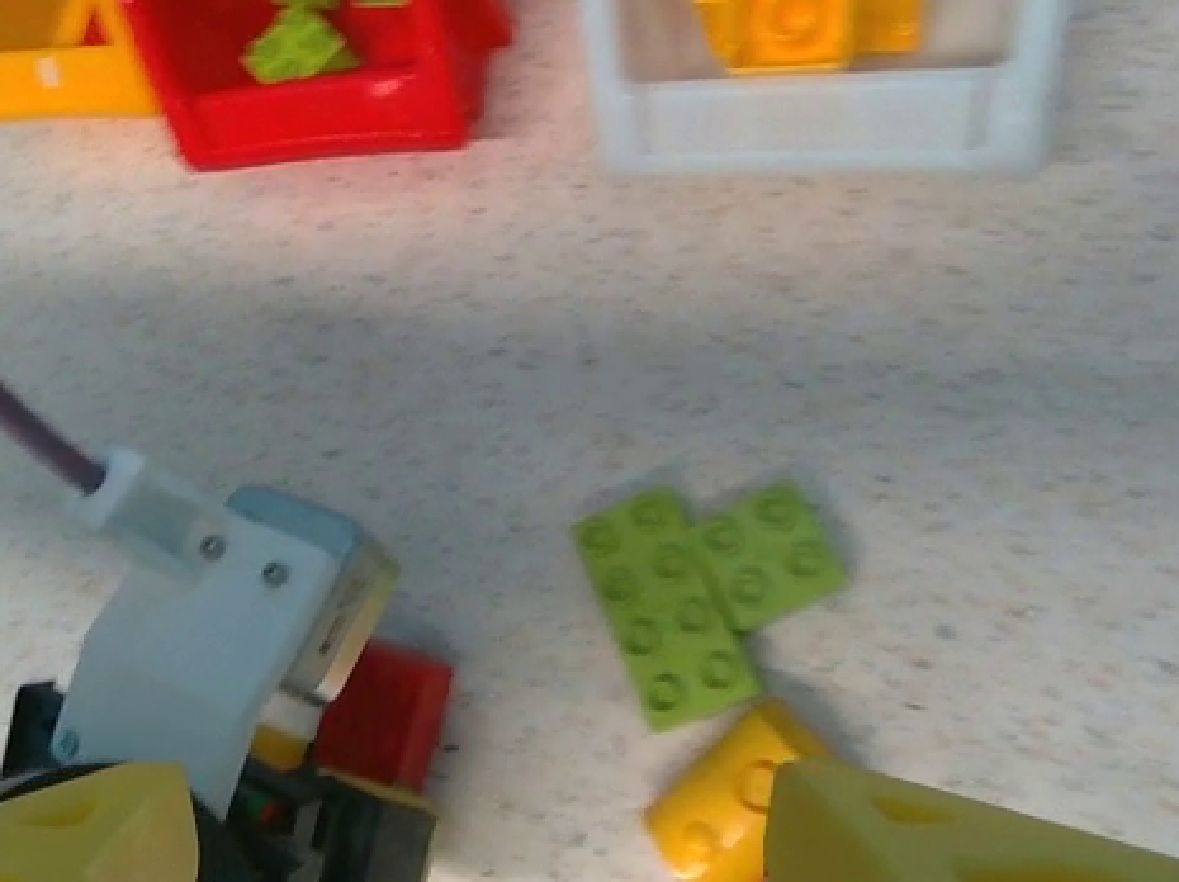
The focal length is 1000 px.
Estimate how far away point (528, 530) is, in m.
0.319
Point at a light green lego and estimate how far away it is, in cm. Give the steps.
Position in the image: (693, 670)
Endpoints: (618, 504), (709, 713)
Apparent size = sqrt((709 - 618)^2 + (713 - 504)^2) = 228 px
Real size: about 6.3 cm
Distance = focal length * real size / apparent size = 1000 * 6.3 / 228 = 27.6 cm
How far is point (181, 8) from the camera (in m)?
0.360
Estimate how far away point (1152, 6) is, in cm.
27.9
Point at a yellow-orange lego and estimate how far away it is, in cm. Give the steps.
Position in the image: (703, 824)
Endpoints: (678, 875), (816, 737)
Apparent size = sqrt((816 - 678)^2 + (875 - 737)^2) = 195 px
Real size: about 5.0 cm
Distance = focal length * real size / apparent size = 1000 * 5.0 / 195 = 25.6 cm
